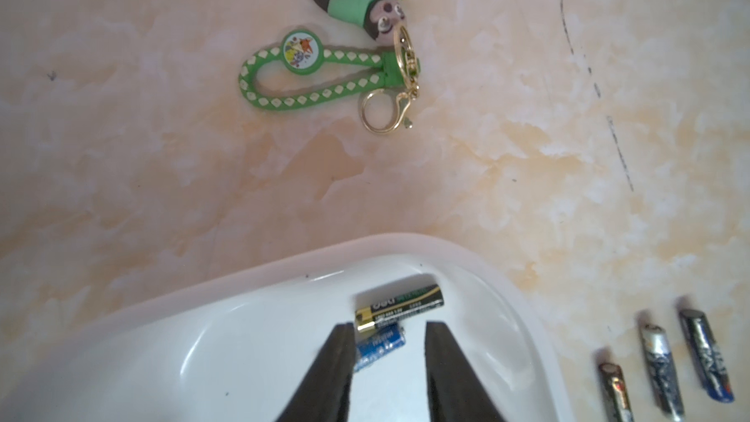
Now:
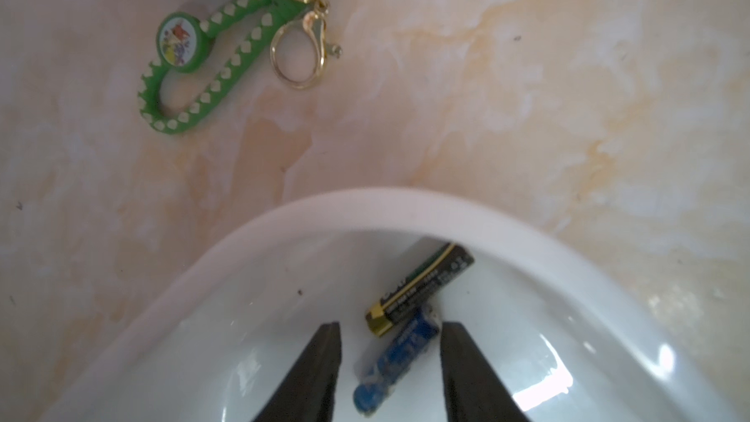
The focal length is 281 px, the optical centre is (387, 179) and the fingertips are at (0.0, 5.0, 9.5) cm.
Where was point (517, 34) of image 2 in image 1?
[515, 178]
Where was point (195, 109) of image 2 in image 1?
[289, 102]
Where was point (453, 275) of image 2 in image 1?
[428, 310]
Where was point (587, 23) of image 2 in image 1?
[550, 193]
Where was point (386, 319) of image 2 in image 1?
[371, 323]
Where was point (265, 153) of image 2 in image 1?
[324, 160]
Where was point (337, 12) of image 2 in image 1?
[418, 101]
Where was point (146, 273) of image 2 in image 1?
[164, 199]
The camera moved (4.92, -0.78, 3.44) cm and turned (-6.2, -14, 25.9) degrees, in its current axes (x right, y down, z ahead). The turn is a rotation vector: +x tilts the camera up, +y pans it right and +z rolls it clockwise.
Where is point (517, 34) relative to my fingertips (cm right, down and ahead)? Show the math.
In image 1: (515, 178)
Lens distortion: small
Without the rotation = (515, 178) rotated by (6.2, 14, -25.9) degrees = (587, 63)
Shift in x = 587 − 517 = 70 px
Pixels from centre = 587 − 387 = 200 px
Depth = (focal length × move right − pixels from centre × move ahead) ÷ shift = (281 × 4.92 − 200 × 3.44) ÷ 70 = (1382.52 − 688) ÷ 70 = 694.52 ÷ 70 = 9.9 cm
Right of the camera ≈ 4.6 cm
Down from the camera ≈ -4.8 cm
Offset = (right, down, depth) − fingertips = (4.6, -4.8, 9.9) − (0.0, 5.0, 9.5) = (4.6, -9.8, 0.4) cm
Between the fingers? no
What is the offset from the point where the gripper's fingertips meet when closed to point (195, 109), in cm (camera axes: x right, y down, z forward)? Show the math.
In image 1: (289, 102)
Lens distortion: small
Without the rotation = (289, 102) rotated by (6.2, 14, -25.9) degrees = (329, 110)
Shift in x = 329 − 195 = 134 px
Pixels from centre = 329 − 387 = -58 px
Depth = (focal length × move right − pixels from centre × move ahead) ÷ shift = (281 × 4.92 − (-58) × 3.44) ÷ 134 = (1382.52 − (-199.52)) ÷ 134 = 1582.04 ÷ 134 = 11.8 cm
Right of the camera = (x − centre x) × depth ÷ focal length = (195 − 387) × 11.8 ÷ 281 = -8.1 cm
Down from the camera = (y − centre y) × depth ÷ focal length = (109 − 179) × 11.8 ÷ 281 = -2.9 cm
Offset = (right, down, depth) − fingertips = (-8.1, -2.9, 11.8) − (0.0, 5.0, 9.5) = (-8.1, -7.9, 2.3) cm
Between the fingers? no
